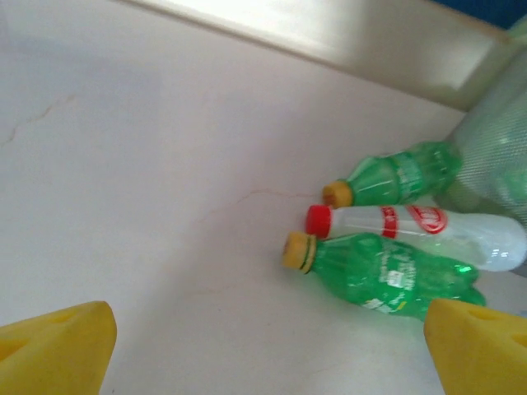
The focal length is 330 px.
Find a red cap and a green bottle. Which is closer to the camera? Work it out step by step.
Red cap: at (319, 214), depth ≈ 29.2 cm
Green bottle: at (375, 271), depth ≈ 23.6 cm
Compare the depths: 23.6 < 29.2
Closer: green bottle
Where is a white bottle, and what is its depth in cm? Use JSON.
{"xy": [489, 242], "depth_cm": 29.4}
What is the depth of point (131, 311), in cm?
22.2
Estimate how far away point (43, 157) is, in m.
0.273
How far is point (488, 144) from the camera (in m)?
0.332
